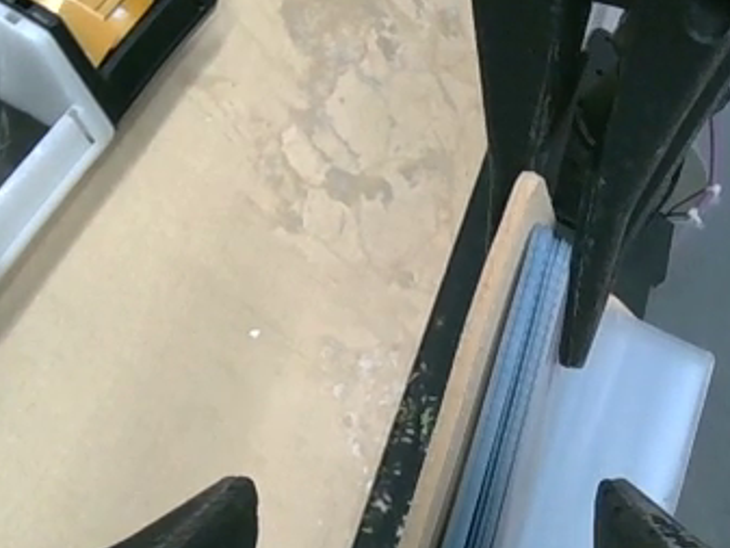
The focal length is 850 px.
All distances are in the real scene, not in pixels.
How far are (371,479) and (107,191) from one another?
0.741ft

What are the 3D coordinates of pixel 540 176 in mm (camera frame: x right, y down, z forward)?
(30, -16, 141)

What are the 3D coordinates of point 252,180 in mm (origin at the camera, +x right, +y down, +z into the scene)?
(-69, -57, 549)

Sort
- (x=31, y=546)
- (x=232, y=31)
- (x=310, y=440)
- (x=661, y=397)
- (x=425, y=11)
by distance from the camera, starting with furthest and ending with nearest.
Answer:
(x=425, y=11) > (x=232, y=31) > (x=310, y=440) > (x=31, y=546) > (x=661, y=397)

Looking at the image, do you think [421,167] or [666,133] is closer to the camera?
[666,133]

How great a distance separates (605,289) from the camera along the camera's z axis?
0.160 meters

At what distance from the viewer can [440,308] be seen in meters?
0.557

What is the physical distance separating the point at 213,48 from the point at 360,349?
22.1cm

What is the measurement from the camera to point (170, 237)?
0.514m

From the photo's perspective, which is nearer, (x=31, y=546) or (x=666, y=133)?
(x=666, y=133)

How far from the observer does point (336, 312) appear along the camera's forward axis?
52.9 cm

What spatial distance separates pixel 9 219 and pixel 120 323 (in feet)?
0.254

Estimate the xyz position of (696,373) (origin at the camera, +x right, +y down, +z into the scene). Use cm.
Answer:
(9.3, 2.8, 22.5)

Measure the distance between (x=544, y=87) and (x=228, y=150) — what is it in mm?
430

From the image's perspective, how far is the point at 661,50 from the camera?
0.128m

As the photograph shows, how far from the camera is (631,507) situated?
12.2 centimetres

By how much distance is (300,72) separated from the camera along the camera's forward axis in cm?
59.7

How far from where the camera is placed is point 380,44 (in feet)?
2.074

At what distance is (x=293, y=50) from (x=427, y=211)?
143 millimetres

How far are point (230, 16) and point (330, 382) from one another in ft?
0.855

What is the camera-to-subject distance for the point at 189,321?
0.496 m

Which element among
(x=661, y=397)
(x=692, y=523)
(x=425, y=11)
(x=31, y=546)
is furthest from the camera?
(x=425, y=11)
